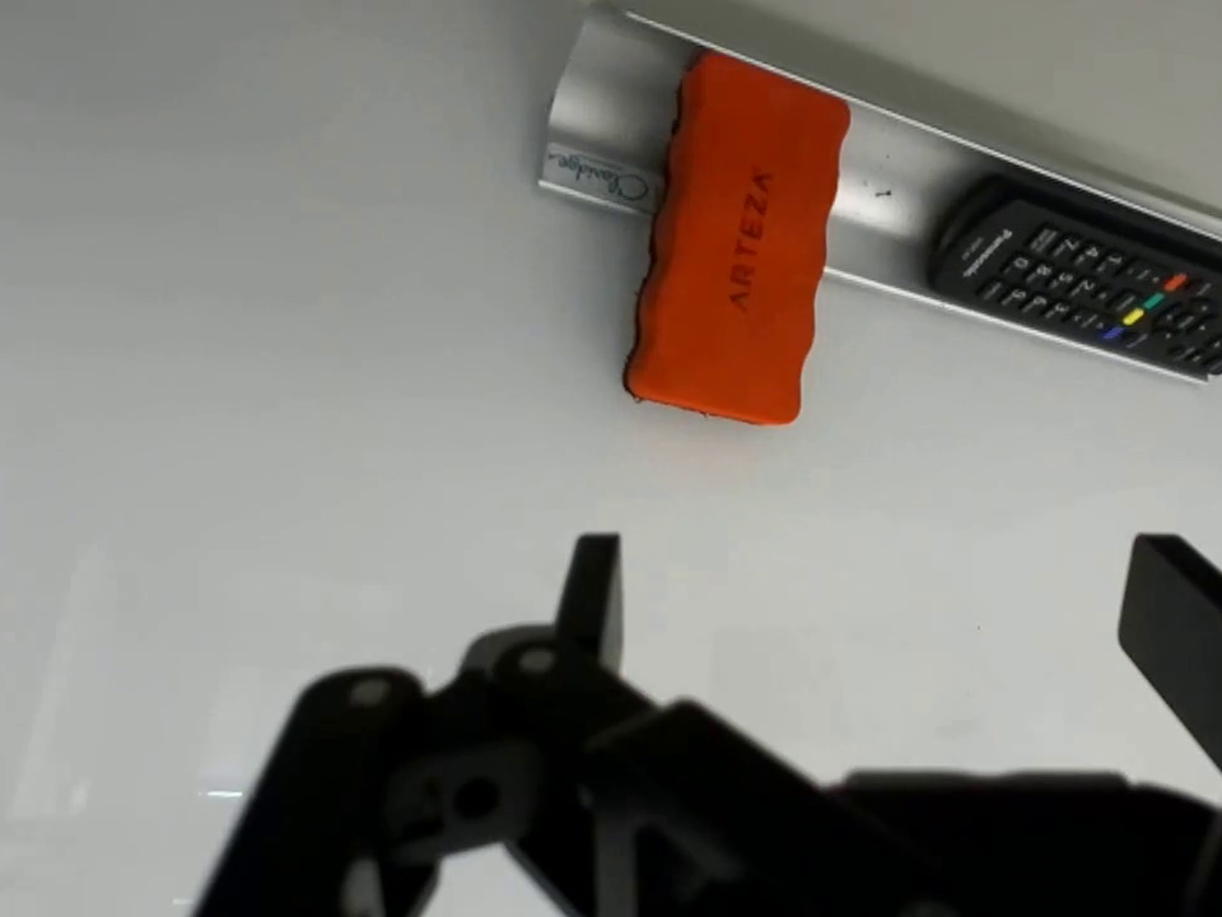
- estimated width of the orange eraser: 5.7 centimetres
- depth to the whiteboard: 28.4 centimetres
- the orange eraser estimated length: 11.1 centimetres
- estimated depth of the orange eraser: 29.2 centimetres
